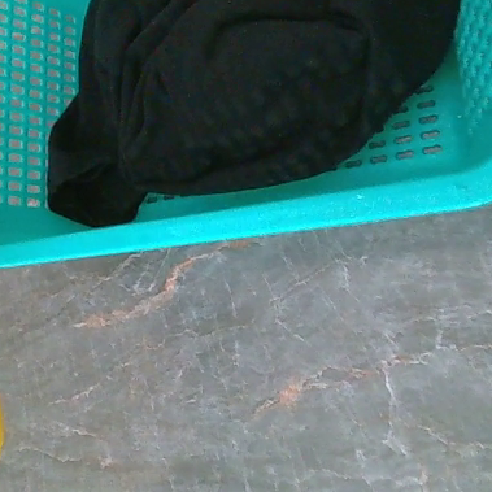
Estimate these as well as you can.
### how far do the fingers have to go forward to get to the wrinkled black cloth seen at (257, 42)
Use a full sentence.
Projected onto the approach axis, the distance from the fingertips to the wrinkled black cloth seen at (257, 42) comes to 20.6 centimetres.

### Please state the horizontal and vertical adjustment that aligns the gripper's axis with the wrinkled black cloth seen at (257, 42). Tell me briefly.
Shift 0.2 centimetres right and 3.7 centimetres up.

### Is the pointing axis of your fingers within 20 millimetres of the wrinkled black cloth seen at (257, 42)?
No

